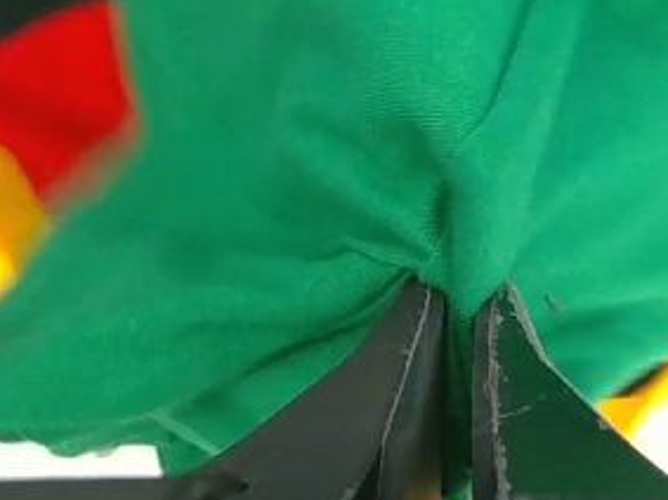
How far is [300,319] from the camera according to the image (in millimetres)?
147

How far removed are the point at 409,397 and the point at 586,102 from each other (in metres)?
0.084

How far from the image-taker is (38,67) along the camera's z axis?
0.926 ft

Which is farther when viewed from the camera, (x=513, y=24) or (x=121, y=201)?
(x=121, y=201)

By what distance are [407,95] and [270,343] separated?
4.4cm

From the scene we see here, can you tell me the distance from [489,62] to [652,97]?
4.0 cm

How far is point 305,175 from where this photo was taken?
0.150m

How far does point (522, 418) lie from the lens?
0.090m

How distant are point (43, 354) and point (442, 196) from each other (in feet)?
0.226

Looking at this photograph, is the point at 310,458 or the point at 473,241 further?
the point at 473,241

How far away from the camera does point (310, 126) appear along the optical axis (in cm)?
15.0

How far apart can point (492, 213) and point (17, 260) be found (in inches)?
9.30

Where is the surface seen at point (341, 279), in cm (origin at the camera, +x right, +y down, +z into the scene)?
(0.1, 0.4, 14.5)

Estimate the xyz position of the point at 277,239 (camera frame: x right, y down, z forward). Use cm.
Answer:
(-0.9, -0.2, 15.7)

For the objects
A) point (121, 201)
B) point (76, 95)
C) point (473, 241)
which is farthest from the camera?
point (76, 95)

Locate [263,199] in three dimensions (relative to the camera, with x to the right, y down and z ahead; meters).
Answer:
(-0.011, -0.009, 0.160)

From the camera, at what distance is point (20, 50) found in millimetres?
282

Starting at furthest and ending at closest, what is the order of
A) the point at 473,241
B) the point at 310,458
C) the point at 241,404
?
the point at 241,404 > the point at 473,241 > the point at 310,458

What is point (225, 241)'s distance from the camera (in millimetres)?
165

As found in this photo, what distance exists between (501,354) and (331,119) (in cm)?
5.5

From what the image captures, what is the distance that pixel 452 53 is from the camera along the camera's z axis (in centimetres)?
14.2

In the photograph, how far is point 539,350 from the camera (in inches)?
4.32

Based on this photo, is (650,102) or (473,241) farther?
(650,102)
